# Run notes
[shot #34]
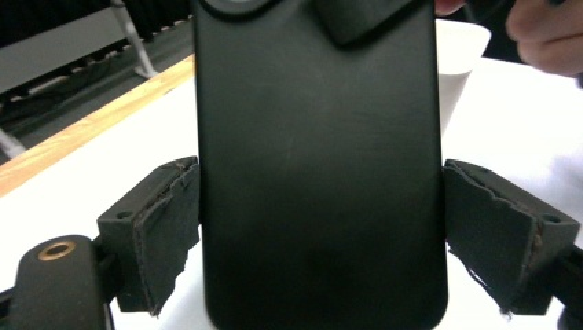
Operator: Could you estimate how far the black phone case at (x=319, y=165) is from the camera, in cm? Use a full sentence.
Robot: The black phone case at (x=319, y=165) sits 8.9 centimetres from the camera.
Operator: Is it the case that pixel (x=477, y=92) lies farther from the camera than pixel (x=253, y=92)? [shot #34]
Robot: Yes.
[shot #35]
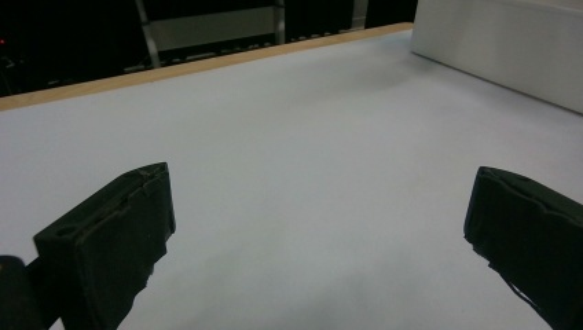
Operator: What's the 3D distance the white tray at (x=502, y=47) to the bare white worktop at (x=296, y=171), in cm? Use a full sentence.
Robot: Going straight from the white tray at (x=502, y=47) to the bare white worktop at (x=296, y=171) covers 31.0 centimetres.
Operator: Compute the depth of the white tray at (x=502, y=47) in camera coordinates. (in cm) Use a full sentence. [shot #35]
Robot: As far as I can tell, the white tray at (x=502, y=47) is 35.6 centimetres from the camera.
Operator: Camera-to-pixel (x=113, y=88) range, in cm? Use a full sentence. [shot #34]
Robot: Along the camera's viewing axis, pixel (x=113, y=88) is 169.8 centimetres out.
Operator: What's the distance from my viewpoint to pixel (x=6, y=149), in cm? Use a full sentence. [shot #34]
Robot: The picture puts pixel (x=6, y=149) at a depth of 132.2 centimetres.
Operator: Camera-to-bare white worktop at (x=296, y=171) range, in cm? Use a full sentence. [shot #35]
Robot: The z-distance from the camera to the bare white worktop at (x=296, y=171) is 24.5 centimetres.
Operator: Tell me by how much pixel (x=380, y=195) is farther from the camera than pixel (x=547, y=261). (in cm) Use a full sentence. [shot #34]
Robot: The offset in depth of pixel (x=380, y=195) relative to pixel (x=547, y=261) is 2.6 centimetres.
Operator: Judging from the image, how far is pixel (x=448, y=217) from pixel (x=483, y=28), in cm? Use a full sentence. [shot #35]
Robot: Going straight from pixel (x=448, y=217) to pixel (x=483, y=28) covers 28.9 centimetres.
